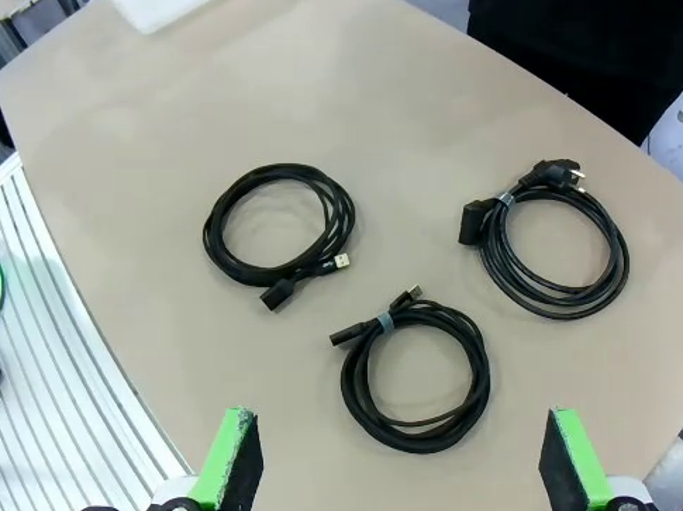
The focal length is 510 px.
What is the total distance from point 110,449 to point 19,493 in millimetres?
185

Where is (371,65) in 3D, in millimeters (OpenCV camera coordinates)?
(36, -254, 645)

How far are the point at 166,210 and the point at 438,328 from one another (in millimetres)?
338

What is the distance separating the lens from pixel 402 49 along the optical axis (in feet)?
2.147

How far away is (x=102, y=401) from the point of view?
0.622 m

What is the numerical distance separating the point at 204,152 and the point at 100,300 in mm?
217

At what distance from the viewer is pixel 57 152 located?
66.2 centimetres

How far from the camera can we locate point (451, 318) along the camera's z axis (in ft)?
1.463

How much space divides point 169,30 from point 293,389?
2.099 ft

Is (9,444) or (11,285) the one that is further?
(11,285)

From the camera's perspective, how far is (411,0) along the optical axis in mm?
2181

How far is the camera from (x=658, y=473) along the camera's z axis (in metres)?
1.081

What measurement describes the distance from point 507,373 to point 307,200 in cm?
27.5

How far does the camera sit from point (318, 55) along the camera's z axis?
670 mm

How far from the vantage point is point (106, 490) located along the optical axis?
56.2 centimetres

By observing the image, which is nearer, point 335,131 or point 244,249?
point 244,249

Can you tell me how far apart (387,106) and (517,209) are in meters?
0.207

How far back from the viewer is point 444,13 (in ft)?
6.908

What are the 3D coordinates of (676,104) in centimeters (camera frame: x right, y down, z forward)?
(135.3, -64.8, 170.1)

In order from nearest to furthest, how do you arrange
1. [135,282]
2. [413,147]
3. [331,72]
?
[135,282], [413,147], [331,72]

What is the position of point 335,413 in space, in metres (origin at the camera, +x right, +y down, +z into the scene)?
(-0.006, 0.139, 0.433)

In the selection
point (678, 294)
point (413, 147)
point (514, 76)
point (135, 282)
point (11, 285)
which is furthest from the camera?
point (11, 285)

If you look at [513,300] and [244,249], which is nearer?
[513,300]
